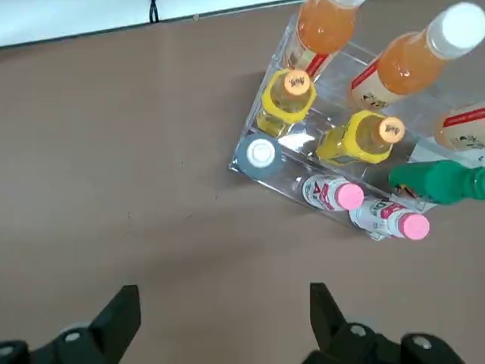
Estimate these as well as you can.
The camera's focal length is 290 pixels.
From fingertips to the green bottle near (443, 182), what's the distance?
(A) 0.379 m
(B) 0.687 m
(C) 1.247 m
A
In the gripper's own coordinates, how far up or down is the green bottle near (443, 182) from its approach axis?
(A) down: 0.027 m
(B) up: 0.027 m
B
